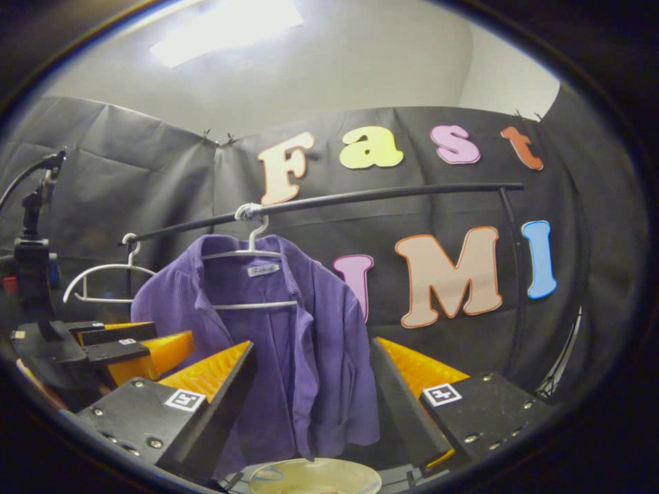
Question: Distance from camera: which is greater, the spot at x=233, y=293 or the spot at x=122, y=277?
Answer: spot at x=122, y=277

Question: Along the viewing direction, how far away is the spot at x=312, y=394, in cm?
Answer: 26.9

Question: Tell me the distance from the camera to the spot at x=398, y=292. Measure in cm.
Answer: 61.0

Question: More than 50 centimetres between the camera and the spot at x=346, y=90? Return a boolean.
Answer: True

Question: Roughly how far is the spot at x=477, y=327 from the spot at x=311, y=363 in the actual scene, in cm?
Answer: 55.0

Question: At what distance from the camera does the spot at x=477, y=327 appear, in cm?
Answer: 52.6

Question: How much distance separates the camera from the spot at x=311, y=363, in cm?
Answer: 28.5

